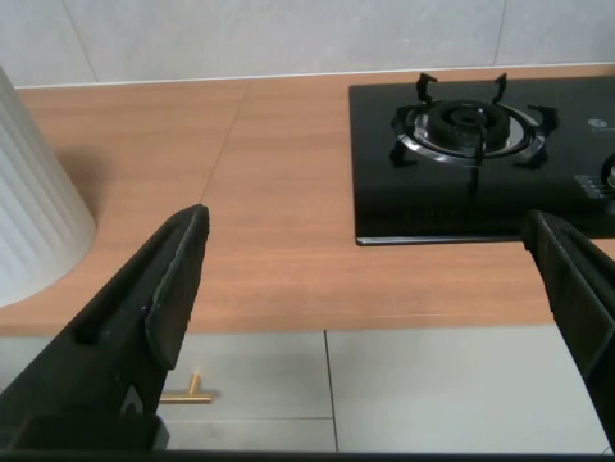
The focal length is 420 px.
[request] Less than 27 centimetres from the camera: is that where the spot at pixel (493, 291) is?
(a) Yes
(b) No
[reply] b
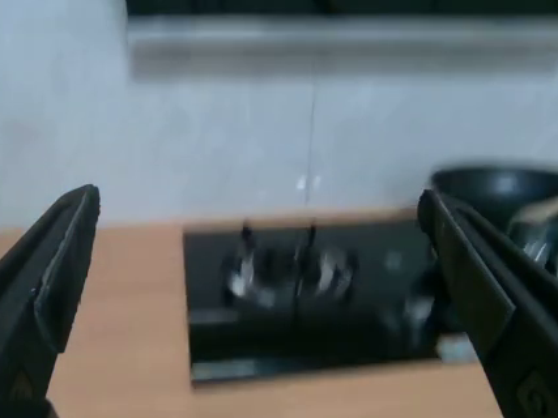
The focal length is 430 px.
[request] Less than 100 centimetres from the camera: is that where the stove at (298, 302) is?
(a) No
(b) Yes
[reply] b
